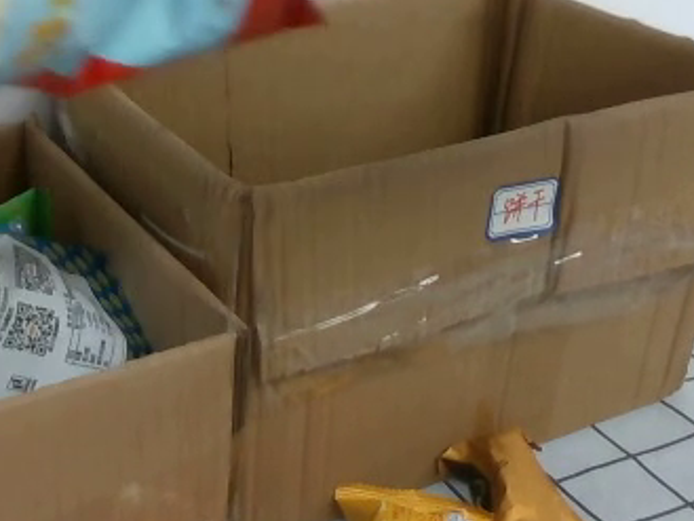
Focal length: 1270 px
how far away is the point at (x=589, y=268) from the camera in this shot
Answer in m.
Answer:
0.590
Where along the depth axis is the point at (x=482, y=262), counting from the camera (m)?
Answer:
0.549
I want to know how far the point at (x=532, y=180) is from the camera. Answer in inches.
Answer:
21.4
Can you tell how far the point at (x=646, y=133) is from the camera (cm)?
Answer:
56.6
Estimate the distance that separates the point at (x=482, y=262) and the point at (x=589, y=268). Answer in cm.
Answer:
6.6
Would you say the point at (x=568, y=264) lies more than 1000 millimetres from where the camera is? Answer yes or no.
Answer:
No.
